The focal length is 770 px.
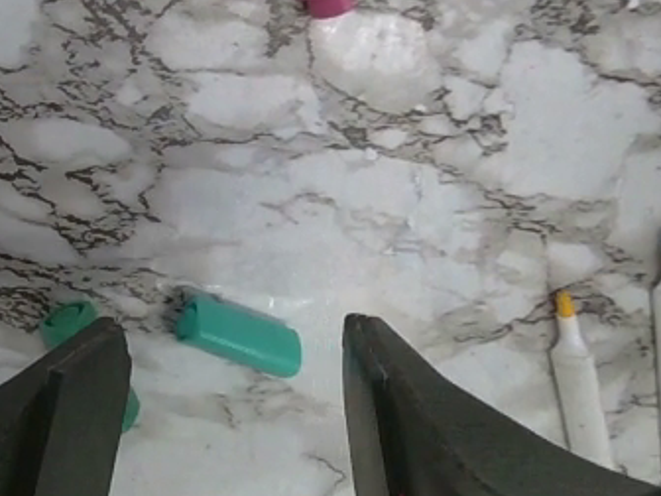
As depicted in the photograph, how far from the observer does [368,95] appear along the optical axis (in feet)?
0.62

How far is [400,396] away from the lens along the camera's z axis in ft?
0.33

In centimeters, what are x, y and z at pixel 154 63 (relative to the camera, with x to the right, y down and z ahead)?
(-3.8, -4.0, 16.3)

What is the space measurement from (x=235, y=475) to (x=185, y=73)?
0.347ft

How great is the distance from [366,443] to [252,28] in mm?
99

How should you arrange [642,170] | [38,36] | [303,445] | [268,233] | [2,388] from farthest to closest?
[642,170], [303,445], [268,233], [38,36], [2,388]

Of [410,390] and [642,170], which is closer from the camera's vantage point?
[410,390]

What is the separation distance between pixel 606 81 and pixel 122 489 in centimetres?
17.3

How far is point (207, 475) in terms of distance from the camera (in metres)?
0.20

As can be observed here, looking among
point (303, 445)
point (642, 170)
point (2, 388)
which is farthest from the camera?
point (642, 170)

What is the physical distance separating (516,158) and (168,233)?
10.1 centimetres

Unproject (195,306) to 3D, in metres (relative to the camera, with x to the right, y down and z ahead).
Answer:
(-0.032, 0.013, 0.178)

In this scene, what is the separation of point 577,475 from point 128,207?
12.1cm

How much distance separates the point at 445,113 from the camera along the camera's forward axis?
0.664 feet

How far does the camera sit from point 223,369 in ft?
0.64

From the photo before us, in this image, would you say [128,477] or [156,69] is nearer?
[156,69]

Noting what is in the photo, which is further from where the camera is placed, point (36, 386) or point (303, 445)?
point (303, 445)

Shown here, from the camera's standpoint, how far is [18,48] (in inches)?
5.85

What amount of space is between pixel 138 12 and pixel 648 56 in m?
0.15

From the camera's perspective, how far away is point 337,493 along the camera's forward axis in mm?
224

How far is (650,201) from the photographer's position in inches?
9.81

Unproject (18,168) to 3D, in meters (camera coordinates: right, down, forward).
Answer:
(-0.065, -0.017, 0.156)

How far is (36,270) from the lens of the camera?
163 mm
